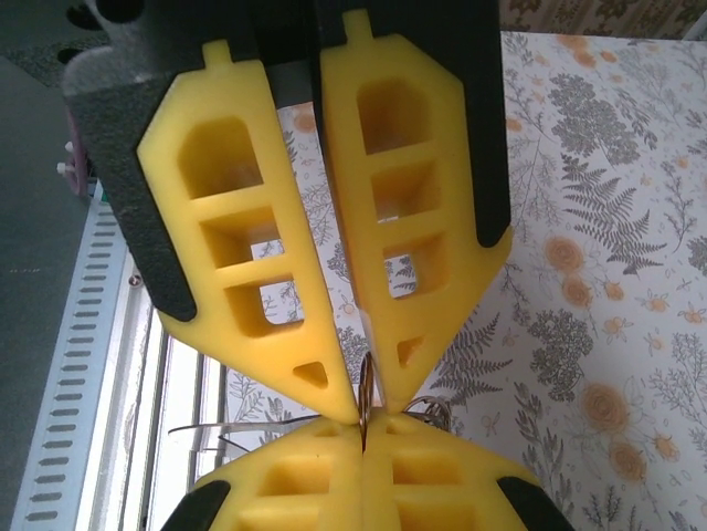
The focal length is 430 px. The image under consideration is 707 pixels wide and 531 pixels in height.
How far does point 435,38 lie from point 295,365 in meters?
0.058

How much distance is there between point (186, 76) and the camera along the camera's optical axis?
0.200ft

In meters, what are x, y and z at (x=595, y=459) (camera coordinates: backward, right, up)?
(-0.338, 0.190, -0.154)

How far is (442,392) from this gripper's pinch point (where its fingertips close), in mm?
275

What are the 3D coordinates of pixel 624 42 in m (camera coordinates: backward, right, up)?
(-0.614, 0.386, 0.320)

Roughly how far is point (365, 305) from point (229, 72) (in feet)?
0.143

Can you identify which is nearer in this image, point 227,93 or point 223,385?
point 227,93

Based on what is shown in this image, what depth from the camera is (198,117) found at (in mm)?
63

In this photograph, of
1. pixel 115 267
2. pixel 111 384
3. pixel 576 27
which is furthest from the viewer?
pixel 576 27

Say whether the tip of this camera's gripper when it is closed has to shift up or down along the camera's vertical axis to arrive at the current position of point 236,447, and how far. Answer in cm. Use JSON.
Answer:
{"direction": "down", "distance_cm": 9.8}

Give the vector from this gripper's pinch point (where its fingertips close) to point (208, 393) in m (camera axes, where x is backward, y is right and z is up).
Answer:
(-0.238, -0.116, -0.063)

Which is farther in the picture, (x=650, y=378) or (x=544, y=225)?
(x=544, y=225)

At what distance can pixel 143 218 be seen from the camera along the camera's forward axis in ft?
0.219

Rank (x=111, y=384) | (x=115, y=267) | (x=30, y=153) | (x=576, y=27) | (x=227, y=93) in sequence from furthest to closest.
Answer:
(x=576, y=27) → (x=30, y=153) → (x=115, y=267) → (x=111, y=384) → (x=227, y=93)

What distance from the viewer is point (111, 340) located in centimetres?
34.2

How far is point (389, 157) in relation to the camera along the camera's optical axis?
0.227 ft

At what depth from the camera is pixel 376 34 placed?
64 millimetres

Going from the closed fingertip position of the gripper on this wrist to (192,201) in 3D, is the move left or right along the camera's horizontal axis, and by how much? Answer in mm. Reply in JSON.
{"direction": "left", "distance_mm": 27}

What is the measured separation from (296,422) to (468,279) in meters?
0.281

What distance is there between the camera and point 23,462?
0.296 m

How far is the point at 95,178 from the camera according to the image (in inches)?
16.16

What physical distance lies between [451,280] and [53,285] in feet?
1.274

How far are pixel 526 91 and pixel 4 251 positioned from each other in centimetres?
58.1

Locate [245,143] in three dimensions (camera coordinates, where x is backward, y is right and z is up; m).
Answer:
(-0.070, -0.018, 0.020)

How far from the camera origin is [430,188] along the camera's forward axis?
7.7 cm

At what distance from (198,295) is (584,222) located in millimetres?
464

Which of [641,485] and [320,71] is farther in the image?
[641,485]
